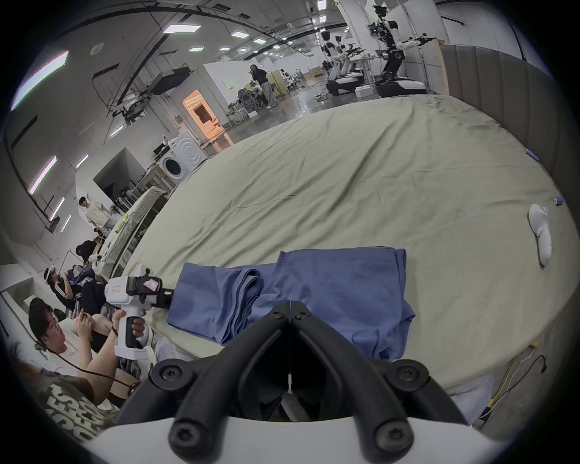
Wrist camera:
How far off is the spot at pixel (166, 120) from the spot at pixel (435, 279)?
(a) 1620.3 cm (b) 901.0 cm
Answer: b
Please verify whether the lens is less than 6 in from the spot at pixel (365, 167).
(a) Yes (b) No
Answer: b
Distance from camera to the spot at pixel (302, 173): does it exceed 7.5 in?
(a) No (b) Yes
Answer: b
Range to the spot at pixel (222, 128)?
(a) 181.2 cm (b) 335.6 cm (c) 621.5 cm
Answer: c
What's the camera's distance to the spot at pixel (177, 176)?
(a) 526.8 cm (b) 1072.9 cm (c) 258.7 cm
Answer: c
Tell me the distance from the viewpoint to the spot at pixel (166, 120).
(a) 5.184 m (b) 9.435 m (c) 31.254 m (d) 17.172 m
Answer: a
